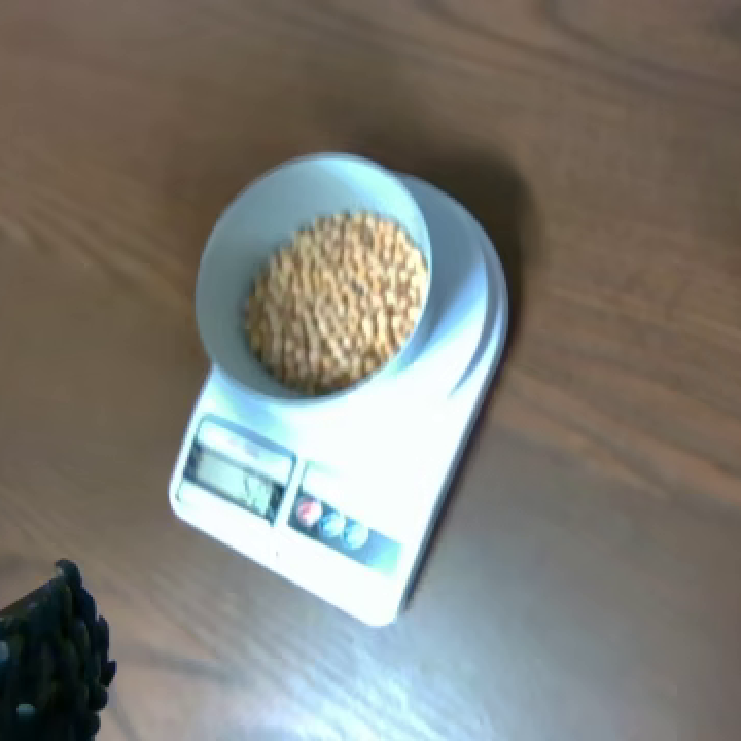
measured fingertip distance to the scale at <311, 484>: 267 mm.
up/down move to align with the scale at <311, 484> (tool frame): Down by 133 mm.
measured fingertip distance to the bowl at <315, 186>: 267 mm.
